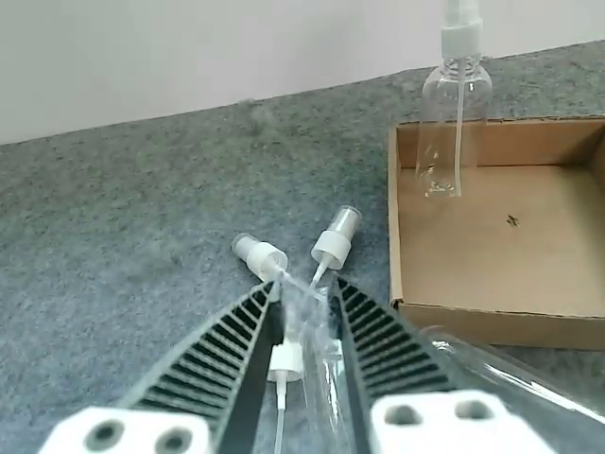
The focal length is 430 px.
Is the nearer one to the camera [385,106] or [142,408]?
[142,408]

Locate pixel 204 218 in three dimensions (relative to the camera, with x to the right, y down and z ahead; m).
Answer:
(-0.104, -0.006, 0.461)

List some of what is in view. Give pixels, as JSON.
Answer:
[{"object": "clear bottle", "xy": [317, 370]}]

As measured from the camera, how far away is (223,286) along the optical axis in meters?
0.389

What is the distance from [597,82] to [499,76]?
11.9 centimetres

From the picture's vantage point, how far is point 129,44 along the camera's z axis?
57.4cm

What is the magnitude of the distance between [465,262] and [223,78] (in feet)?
1.430

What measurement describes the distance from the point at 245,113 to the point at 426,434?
0.581m

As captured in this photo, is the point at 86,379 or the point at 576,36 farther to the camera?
the point at 576,36

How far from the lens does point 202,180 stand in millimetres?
512

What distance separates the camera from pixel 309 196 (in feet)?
1.531

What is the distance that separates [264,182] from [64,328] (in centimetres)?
24.6

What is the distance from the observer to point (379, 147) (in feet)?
1.687

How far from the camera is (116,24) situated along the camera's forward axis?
0.554 metres

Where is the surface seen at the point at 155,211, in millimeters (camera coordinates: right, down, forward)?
(-164, -15, 480)

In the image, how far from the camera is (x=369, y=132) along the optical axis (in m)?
0.538

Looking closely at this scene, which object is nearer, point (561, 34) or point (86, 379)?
point (86, 379)

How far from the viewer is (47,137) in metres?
0.643
